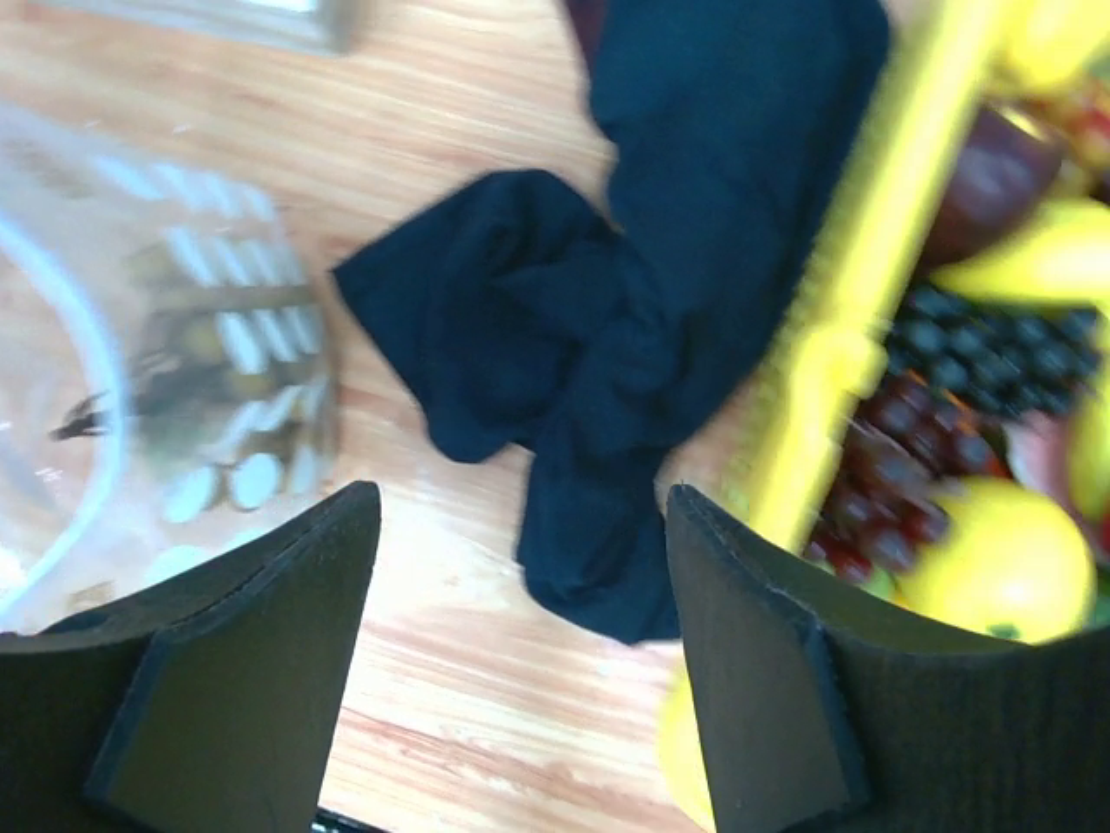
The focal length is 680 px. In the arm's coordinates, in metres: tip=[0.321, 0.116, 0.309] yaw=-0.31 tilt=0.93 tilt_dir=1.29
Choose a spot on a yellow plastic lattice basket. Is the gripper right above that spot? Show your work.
Yellow plastic lattice basket: pixel (973, 47)
Spot straight below the gripper: (556, 473)
Gap right in the picture ≈ 0.137 m
Gap up in the picture ≈ 0.136 m
Picture right, in the arm's axes = (cos(yaw), sin(yaw)) = (cos(-0.31), sin(-0.31)) = (0.952, -0.305)
Picture up, in the arm's axes = (-sin(yaw), cos(yaw)) = (0.305, 0.952)
Move = gap right * picture right + gap up * picture up = 0.137 * (0.952, -0.305) + 0.136 * (0.305, 0.952) = (0.172, 0.088) m
New position = tip + move = (0.321, 0.116) + (0.172, 0.088) = (0.493, 0.204) m
Distance to move = sqrt(0.172^2 + 0.088^2) = 0.193 m
Lined up (within 0.02 m)? 0.193 >= 0.02, so no
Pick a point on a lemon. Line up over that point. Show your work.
Lemon: pixel (1012, 571)
Spot straight below the gripper: (556, 473)
Gap right in the picture ≈ 0.207 m
Gap up in the picture ≈ -0.043 m
Picture right, in the arm's axes = (cos(yaw), sin(yaw)) = (cos(-0.31), sin(-0.31)) = (0.952, -0.305)
Picture up, in the arm's axes = (-sin(yaw), cos(yaw)) = (0.305, 0.952)
Move = gap right * picture right + gap up * picture up = 0.207 * (0.952, -0.305) + (-0.043) * (0.305, 0.952) = (0.184, -0.104) m
New position = tip + move = (0.321, 0.116) + (0.184, -0.104) = (0.505, 0.012) m
Distance to move = sqrt(0.184^2 + (-0.104)^2) = 0.211 m
Already lined up (within 0.02 m)? 0.211 >= 0.02, so no
